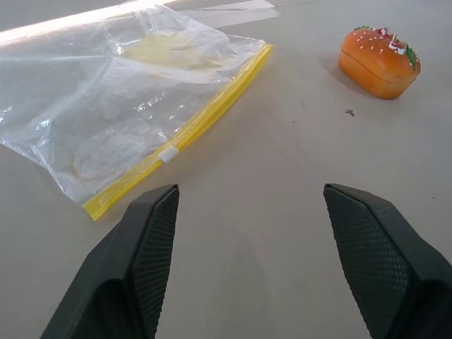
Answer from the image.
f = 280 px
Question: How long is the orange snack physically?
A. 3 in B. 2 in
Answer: A

